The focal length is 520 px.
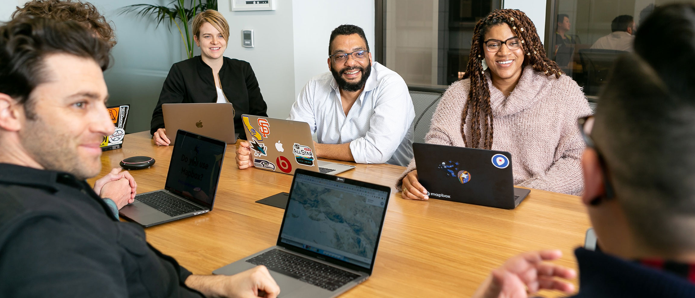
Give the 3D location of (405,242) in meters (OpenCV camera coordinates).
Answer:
(0.16, 0.25, 1.40)

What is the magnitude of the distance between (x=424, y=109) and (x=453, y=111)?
66 cm

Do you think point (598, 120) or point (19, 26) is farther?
point (19, 26)

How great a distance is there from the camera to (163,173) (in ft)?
7.27

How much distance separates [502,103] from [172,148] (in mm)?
1656

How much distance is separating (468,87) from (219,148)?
120 cm

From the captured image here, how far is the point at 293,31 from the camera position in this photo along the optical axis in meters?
3.72

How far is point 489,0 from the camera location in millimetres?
3565

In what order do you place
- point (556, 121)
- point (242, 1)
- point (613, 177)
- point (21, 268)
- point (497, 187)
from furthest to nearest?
point (242, 1) > point (556, 121) > point (497, 187) > point (21, 268) > point (613, 177)

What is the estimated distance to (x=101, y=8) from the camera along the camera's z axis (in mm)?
4132

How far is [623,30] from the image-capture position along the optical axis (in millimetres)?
3107

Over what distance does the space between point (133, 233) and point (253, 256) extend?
41 cm

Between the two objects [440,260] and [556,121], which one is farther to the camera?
[556,121]

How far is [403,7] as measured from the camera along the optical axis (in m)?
4.03

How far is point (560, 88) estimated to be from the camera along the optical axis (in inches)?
84.6

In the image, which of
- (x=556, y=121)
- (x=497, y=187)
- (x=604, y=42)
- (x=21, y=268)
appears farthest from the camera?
(x=604, y=42)

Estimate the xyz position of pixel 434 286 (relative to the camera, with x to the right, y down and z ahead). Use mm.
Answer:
(193, 304, 1150)

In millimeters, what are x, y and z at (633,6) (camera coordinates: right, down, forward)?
(1669, -831, 3035)

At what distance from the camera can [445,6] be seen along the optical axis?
3847mm

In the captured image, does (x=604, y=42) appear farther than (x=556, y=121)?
Yes

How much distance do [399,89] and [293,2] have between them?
56.8 inches

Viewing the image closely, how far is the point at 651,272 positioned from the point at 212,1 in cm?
453

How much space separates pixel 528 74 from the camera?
219cm
